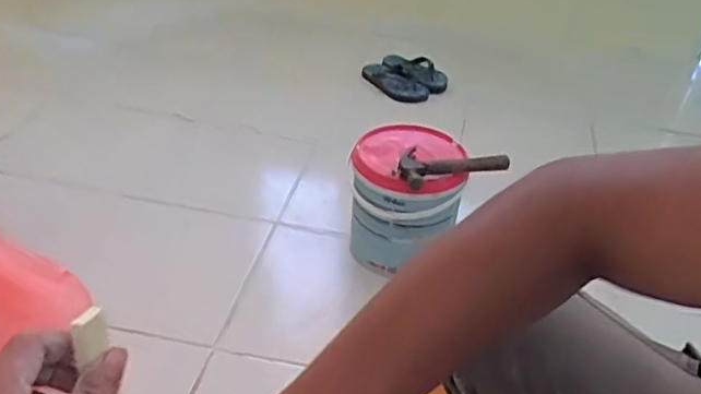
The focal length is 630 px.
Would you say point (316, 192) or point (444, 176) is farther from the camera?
point (316, 192)

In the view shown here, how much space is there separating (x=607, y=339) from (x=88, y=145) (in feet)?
4.70

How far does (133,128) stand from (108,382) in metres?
1.37

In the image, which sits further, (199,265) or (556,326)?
(199,265)

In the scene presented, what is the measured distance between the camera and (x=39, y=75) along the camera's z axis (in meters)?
1.51

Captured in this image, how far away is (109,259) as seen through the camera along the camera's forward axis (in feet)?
3.96

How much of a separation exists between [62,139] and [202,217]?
0.59m

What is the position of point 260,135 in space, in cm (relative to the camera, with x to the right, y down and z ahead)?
(-23.0, -15.4, 166.5)

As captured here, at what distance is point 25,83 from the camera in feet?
4.96

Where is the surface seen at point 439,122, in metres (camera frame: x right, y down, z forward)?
(0.232, -0.189, 1.643)

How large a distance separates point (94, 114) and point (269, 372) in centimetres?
96.0

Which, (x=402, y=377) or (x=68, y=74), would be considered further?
(x=68, y=74)

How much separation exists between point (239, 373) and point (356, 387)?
569mm

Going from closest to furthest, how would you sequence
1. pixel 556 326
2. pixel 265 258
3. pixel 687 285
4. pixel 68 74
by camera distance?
pixel 687 285 → pixel 556 326 → pixel 265 258 → pixel 68 74

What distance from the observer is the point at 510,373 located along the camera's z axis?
0.43m

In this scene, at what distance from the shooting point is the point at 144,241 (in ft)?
3.92

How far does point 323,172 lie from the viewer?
170.1 cm

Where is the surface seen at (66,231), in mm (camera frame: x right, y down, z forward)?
(-526, 68, 1197)

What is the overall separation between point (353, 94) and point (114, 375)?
1.32m

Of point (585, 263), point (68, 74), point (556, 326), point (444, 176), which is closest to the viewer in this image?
point (585, 263)

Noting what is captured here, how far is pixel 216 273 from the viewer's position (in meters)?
1.20

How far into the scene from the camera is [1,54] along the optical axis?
4.863ft

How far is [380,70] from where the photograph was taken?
1.60 metres
